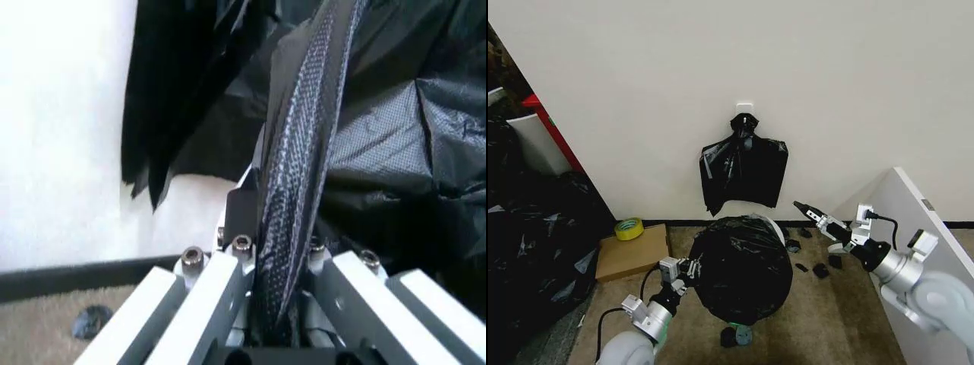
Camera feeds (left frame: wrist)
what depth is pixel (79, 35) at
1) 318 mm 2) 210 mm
1
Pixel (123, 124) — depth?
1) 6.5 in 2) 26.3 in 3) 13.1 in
3
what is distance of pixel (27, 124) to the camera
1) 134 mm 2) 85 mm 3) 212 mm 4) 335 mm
4
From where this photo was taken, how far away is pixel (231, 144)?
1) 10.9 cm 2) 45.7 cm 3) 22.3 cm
2
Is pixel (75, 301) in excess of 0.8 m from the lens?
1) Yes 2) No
2
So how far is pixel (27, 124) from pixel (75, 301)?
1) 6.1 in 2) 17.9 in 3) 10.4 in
3
